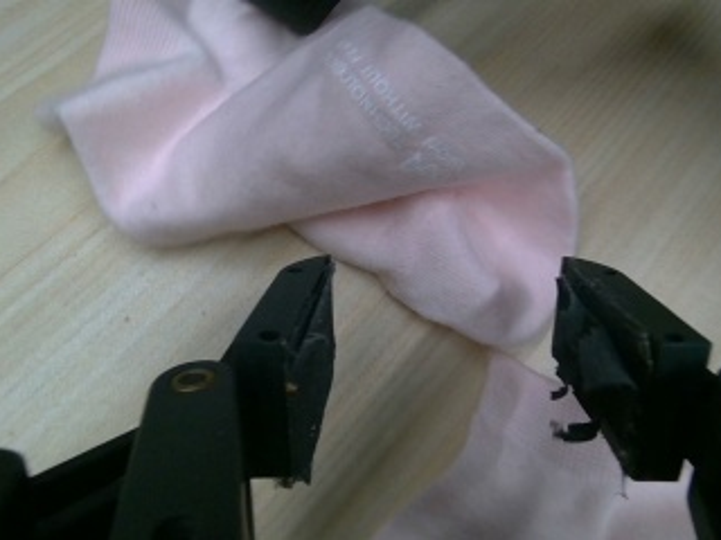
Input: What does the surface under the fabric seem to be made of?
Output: Light wood or wood-effect material
Input: Is the pale pink knitted sock at (377, 158) in front of the spot at (492, 363), as seen from the camera? (yes/no)
Output: yes
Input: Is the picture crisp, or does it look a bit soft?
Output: It looks a bit soft and grainy, with some areas out of focus.
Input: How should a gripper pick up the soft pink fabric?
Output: Pinch a raised fold gently and lift slowly so the fabric doesn't snag on the jaws.
Input: I'd like the distance from the camera to the spot at (659, 230). (in inches)
Output: roughly 5.4 in
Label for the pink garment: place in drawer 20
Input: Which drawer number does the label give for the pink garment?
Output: The label says it goes in drawer 20.
